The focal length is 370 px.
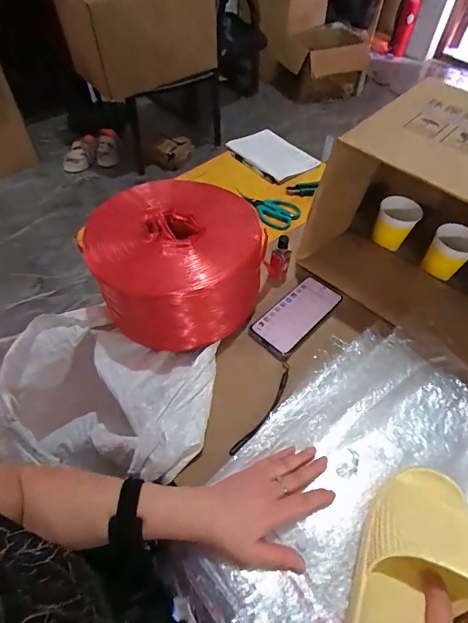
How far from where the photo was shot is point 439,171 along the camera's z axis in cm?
45.7

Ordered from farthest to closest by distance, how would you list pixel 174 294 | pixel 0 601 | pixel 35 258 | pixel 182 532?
1. pixel 35 258
2. pixel 174 294
3. pixel 182 532
4. pixel 0 601

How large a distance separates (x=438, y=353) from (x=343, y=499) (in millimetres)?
268

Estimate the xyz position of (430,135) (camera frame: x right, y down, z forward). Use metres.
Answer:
(0.268, -0.241, 0.505)

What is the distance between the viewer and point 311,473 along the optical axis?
46.4 cm

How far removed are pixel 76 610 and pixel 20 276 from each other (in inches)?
63.67

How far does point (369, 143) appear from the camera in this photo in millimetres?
489

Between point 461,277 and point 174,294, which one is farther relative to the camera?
point 461,277

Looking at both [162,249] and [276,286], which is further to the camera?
[276,286]

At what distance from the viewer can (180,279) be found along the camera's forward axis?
473mm

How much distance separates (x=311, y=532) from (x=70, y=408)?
0.473m

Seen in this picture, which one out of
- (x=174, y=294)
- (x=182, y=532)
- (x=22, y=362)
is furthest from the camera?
(x=22, y=362)

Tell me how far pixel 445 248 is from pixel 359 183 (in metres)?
0.211

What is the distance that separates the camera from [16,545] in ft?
0.828

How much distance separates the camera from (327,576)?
407 millimetres

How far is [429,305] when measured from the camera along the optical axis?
27.99 inches

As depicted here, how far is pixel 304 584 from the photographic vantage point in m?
0.401

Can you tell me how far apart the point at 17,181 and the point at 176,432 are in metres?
1.765

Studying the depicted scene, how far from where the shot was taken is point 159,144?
1.930 meters

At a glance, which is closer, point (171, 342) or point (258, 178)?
point (171, 342)

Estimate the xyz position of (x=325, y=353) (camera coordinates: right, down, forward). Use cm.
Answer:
(14.1, 6.5, 57.3)

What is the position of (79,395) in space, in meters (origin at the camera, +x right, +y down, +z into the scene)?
(-0.279, 0.152, 0.667)

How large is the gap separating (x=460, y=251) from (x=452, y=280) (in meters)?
0.060
